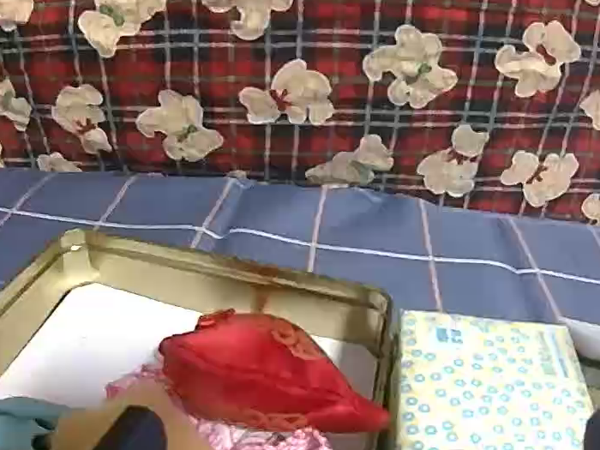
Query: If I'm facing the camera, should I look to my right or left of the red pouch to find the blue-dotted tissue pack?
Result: left
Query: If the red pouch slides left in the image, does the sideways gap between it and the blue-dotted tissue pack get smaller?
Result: no
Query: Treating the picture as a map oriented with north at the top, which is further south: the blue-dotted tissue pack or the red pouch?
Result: the blue-dotted tissue pack
